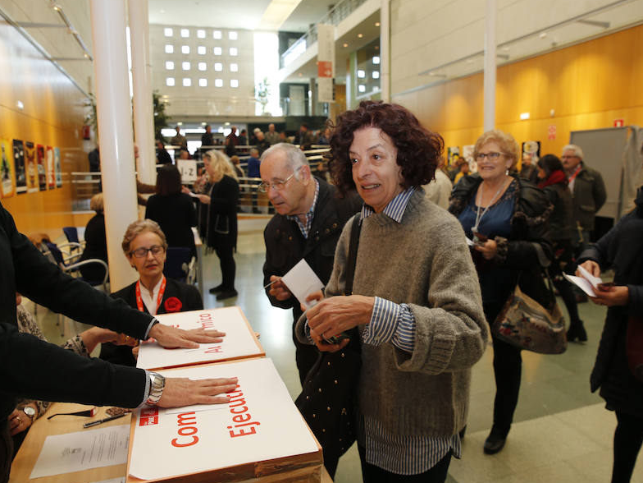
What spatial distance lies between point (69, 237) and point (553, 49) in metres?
10.2

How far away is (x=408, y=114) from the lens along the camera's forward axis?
1378 millimetres

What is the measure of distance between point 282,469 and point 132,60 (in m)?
6.85

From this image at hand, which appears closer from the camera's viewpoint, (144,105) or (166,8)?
(144,105)

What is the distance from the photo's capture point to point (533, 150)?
32.8 ft

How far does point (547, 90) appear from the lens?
9.79m

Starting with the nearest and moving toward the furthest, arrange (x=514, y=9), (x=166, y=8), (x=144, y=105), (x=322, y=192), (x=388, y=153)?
(x=388, y=153)
(x=322, y=192)
(x=144, y=105)
(x=514, y=9)
(x=166, y=8)

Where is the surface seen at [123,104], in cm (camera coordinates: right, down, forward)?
(-140, -97, 314)

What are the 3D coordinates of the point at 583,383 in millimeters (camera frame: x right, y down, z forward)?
(2114, 1141, 3580)

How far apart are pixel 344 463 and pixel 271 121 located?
24.9m

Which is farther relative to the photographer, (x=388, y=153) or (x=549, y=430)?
(x=549, y=430)

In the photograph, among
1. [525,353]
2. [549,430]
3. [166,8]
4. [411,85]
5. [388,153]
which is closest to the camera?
[388,153]

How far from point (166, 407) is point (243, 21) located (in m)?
30.6

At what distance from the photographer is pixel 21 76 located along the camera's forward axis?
8.57 m

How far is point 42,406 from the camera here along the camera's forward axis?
159 cm

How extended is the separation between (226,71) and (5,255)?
32.9 metres

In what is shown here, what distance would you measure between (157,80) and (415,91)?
2217 centimetres

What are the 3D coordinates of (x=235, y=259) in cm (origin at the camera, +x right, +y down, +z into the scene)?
(-170, 35, 881)

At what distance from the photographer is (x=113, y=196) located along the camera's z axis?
10.7 feet

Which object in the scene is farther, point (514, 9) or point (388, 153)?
point (514, 9)

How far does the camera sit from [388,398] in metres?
1.35

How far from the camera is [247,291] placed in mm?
6490

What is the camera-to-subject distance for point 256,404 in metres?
0.96
